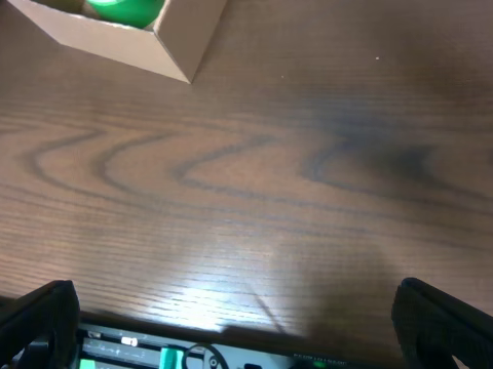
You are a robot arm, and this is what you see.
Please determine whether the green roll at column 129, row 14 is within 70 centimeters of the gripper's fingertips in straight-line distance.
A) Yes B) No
A
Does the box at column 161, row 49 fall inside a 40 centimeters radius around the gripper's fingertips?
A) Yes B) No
A
